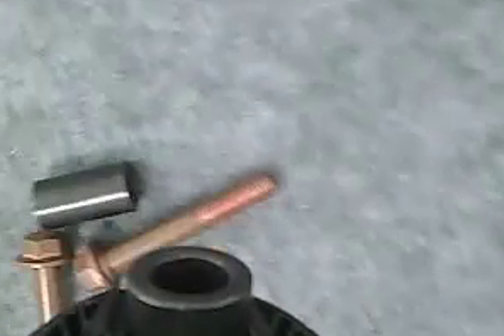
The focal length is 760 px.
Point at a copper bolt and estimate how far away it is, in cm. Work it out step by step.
Pixel: (99, 268)
Edge pixels: (76, 275), (274, 193)
Size in the image = sqrt((274 - 76)^2 + (275 - 193)^2) = 214 px
Real size: about 7.4 cm
Depth = focal length * real size / size in the image = 760 * 7.4 / 214 = 26.3 cm
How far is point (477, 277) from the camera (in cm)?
26.3
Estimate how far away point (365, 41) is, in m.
0.26
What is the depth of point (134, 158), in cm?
27.4
